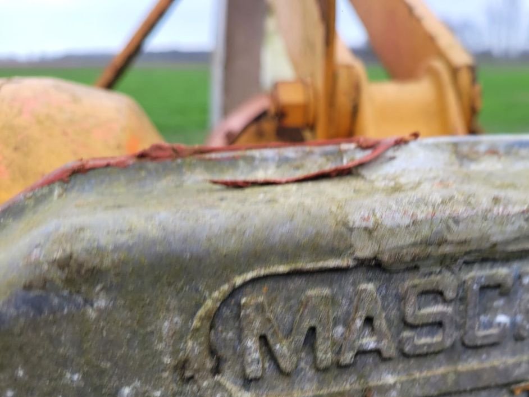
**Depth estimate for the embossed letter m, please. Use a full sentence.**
The distance between the lens and the embossed letter m is 267 millimetres.

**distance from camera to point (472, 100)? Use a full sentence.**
From where the picture was taken, point (472, 100) is about 374 millimetres away.

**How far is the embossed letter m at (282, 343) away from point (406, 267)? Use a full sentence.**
The 3D distance between the embossed letter m at (282, 343) and point (406, 267) comes to 38 millimetres.

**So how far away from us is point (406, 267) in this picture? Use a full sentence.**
The distance from the camera to point (406, 267) is 274 millimetres.

